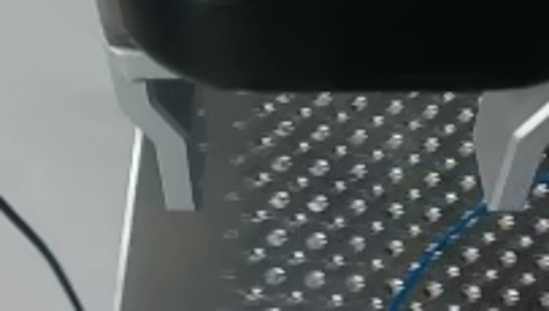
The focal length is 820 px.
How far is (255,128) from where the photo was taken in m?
0.430

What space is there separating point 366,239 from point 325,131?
0.063m

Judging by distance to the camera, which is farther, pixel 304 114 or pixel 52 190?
pixel 304 114

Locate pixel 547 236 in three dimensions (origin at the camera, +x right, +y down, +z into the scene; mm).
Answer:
(143, 43, 430)

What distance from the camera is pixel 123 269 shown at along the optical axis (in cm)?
39.0

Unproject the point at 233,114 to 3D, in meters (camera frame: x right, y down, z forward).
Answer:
(-0.021, -0.021, 0.431)

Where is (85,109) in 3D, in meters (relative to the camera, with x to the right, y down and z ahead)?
(-0.098, -0.024, 0.425)

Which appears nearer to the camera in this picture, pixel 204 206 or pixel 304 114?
pixel 204 206

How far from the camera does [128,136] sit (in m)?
0.422

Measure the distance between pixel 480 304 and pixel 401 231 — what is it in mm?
53

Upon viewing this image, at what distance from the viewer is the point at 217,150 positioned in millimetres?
421

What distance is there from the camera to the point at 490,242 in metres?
0.428

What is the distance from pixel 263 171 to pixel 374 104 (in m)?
0.075

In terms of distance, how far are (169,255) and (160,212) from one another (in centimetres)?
2.2

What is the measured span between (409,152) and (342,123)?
40 millimetres

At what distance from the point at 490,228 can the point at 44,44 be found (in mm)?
253

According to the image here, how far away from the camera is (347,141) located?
1.427 feet

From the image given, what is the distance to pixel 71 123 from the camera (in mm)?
420

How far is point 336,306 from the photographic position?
39.7 centimetres

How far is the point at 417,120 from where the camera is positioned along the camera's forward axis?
0.447 meters
